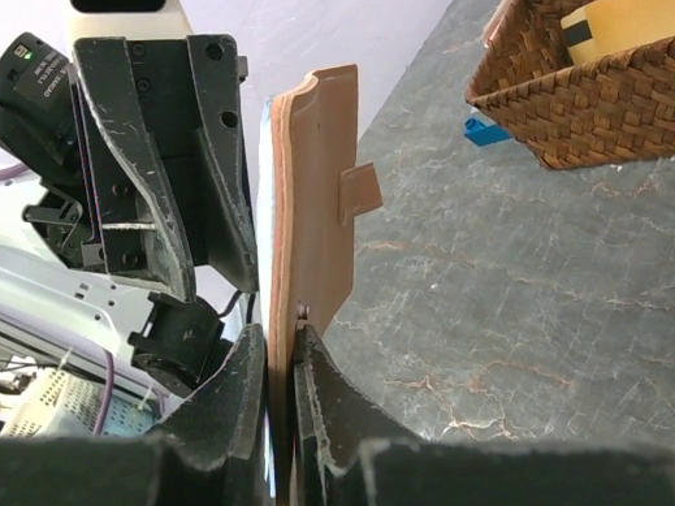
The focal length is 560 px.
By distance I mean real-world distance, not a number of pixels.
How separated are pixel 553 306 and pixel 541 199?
3.50 inches

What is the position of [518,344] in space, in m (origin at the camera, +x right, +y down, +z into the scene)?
(0.104, 0.053, 0.335)

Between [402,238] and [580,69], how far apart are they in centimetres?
25.2

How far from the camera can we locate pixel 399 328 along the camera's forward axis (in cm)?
44.7

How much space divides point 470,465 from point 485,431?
1.012ft

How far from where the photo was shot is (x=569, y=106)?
12.58 inches

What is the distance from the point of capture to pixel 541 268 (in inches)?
13.87

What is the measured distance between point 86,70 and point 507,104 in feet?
0.786

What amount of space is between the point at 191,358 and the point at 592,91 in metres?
0.396

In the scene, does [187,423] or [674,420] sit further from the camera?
[674,420]

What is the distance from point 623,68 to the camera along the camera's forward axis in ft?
0.894

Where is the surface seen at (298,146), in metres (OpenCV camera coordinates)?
(-0.009, -0.024, 0.127)

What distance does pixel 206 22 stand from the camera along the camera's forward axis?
0.743 metres

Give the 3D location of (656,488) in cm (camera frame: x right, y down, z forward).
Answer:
(1.8, 1.4, 3.3)

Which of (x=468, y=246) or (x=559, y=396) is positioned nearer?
(x=559, y=396)

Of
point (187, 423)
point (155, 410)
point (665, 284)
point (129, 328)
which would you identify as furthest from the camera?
point (155, 410)

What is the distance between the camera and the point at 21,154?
1.016 feet

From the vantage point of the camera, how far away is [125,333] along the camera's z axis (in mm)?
510

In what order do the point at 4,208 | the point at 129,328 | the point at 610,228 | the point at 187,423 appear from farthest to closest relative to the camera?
the point at 129,328 → the point at 4,208 → the point at 610,228 → the point at 187,423

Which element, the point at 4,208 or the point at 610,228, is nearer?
the point at 610,228

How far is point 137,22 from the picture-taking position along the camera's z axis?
248mm

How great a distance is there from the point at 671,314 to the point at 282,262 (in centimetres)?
22.0

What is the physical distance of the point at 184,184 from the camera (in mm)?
237
